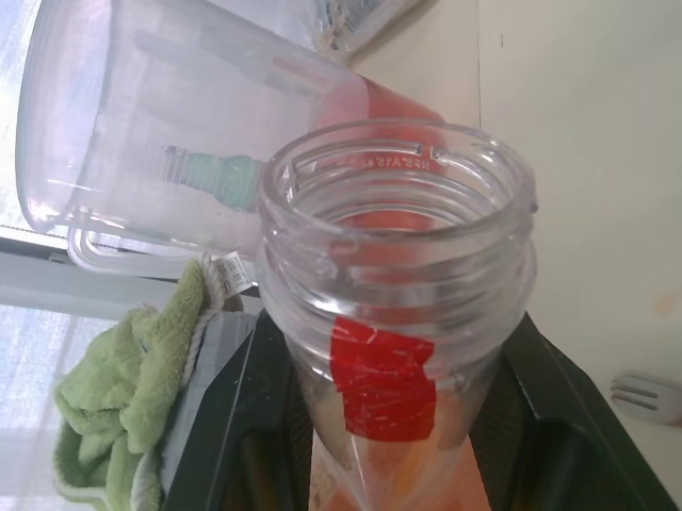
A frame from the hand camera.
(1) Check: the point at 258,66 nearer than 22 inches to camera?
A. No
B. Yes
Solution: B
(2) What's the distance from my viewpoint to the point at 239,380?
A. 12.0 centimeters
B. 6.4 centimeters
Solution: B
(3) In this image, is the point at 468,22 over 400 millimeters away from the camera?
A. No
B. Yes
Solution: A
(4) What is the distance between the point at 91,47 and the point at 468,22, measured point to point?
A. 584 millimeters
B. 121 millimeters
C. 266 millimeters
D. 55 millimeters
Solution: C
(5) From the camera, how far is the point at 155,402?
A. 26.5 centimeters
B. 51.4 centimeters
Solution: A
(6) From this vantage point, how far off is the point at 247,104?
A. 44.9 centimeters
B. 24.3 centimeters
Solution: B
